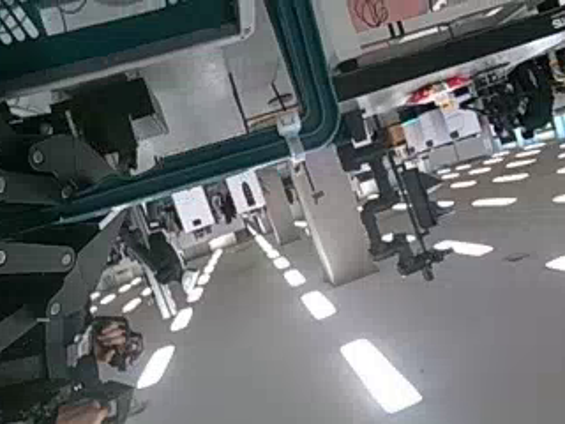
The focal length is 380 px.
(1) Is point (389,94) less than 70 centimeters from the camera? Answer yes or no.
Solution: No
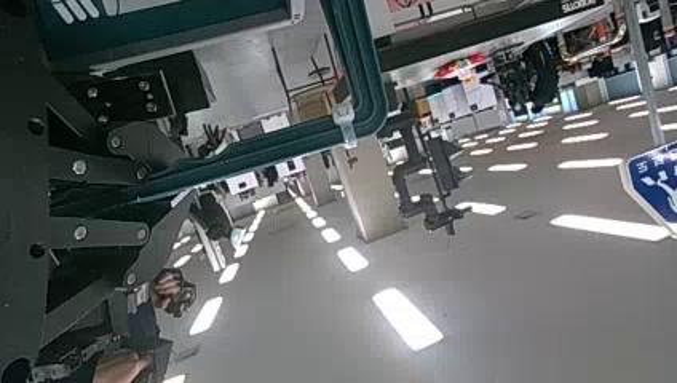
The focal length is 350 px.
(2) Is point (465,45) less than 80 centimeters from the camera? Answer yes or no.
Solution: No
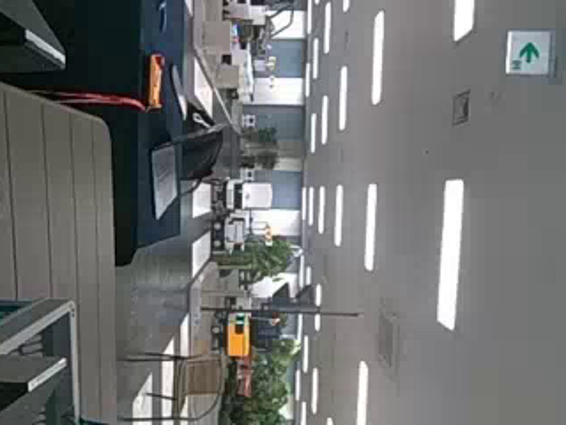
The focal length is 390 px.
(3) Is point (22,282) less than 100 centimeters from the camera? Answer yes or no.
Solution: Yes
